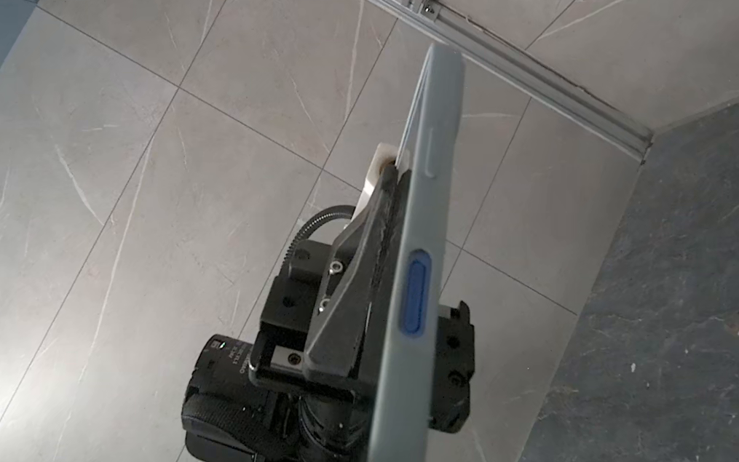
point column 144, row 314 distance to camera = 728 mm.
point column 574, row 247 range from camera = 805 mm.
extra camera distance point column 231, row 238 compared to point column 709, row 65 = 138 mm.
